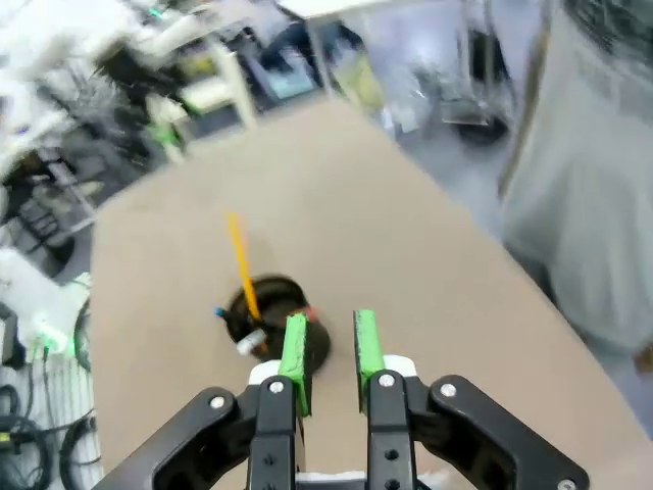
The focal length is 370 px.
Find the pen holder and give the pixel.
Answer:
[277, 320]

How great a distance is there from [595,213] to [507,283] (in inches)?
5.31

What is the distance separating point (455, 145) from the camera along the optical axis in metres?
1.765

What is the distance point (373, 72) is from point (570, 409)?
7.492ft

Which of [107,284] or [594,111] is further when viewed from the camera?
[107,284]

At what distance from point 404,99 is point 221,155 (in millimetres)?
1542

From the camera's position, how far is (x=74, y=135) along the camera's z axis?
2.154 meters

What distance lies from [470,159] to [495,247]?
4.660 feet

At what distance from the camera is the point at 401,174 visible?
1.789ft

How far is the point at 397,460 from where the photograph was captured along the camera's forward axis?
0.070 meters

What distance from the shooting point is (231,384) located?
0.406 meters

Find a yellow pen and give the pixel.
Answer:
(242,265)

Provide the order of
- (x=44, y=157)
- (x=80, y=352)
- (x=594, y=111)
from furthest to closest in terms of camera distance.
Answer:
1. (x=44, y=157)
2. (x=80, y=352)
3. (x=594, y=111)

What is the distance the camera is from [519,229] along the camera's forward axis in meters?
0.509

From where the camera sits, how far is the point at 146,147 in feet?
7.012

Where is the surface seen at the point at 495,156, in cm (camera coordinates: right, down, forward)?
(82.9, -48.3, 166.2)

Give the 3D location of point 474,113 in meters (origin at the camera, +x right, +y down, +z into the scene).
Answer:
(0.772, -0.735, 1.741)

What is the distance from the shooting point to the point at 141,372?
443 millimetres

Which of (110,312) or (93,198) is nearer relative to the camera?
(110,312)
